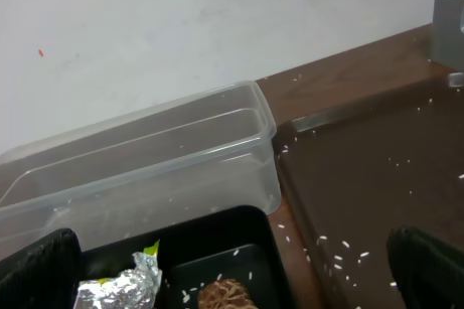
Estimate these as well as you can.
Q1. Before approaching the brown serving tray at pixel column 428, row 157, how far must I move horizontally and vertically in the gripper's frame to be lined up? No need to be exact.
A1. right: 20 cm / down: 10 cm

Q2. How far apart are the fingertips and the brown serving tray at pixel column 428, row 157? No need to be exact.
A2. approximately 31 cm

